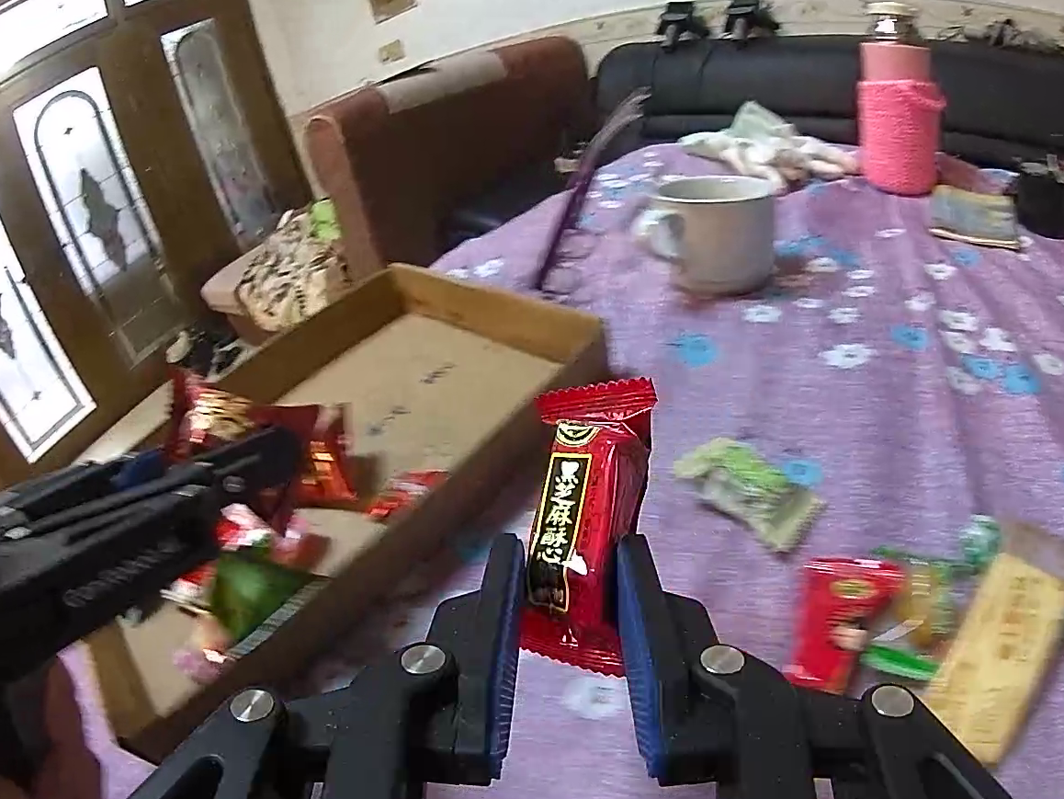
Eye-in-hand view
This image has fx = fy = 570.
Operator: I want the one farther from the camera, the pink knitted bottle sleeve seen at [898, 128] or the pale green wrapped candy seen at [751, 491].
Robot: pink knitted bottle sleeve
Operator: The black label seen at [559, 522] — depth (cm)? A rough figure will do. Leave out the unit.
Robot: 12
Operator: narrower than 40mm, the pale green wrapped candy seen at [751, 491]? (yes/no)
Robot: Yes
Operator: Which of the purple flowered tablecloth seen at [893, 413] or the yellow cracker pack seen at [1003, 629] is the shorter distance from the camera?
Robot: yellow cracker pack
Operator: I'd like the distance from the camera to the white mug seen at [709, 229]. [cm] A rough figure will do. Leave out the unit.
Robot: 32
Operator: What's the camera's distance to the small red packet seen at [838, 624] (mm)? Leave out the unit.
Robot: 156
